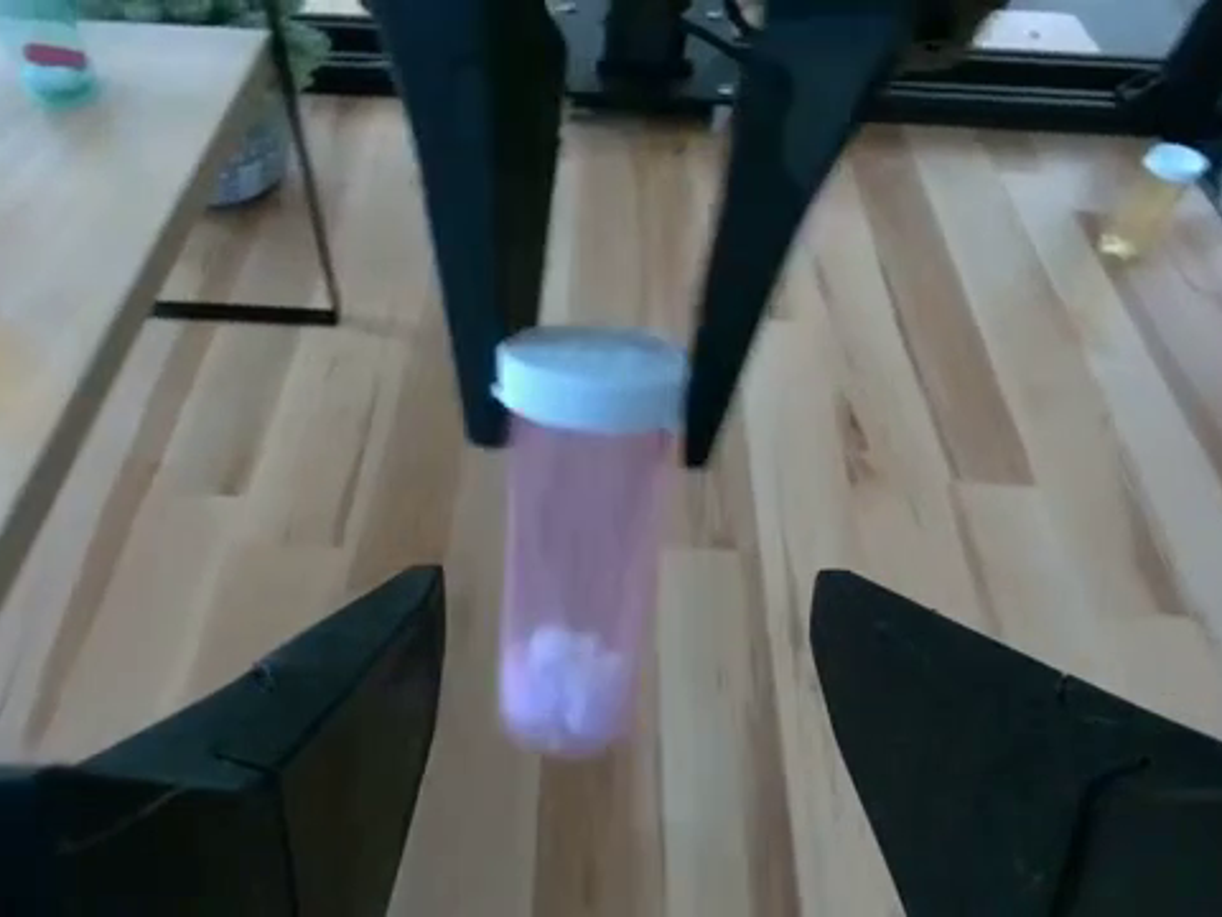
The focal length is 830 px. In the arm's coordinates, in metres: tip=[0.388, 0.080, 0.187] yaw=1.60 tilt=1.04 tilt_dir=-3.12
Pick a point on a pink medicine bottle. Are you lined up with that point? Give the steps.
Pink medicine bottle: at (579, 551)
Where the gripper would land if it went straight down: (634, 686)
Gap right in the image ≈ -0.009 m
Gap up in the image ≈ 0.011 m
Image right, in the arm's axes = (cos(yaw), sin(yaw)) = (cos(1.60), sin(1.60)) = (-0.029, 1.000)
Image up, in the arm's axes = (-sin(yaw), cos(yaw)) = (-1.000, -0.029)
Move = gap right * image right + gap up * image up = -0.009 * (-0.029, 1.000) + 0.011 * (-1.000, -0.029) = (-0.011, -0.009) m
Target = tip + move = (0.388, 0.080) + (-0.011, -0.009) = (0.377, 0.071) m
Distance to move = sqrt((-0.011)^2 + (-0.009)^2) = 0.014 m
Lined up (within 0.02 m)? 0.014 < 0.02, so yes
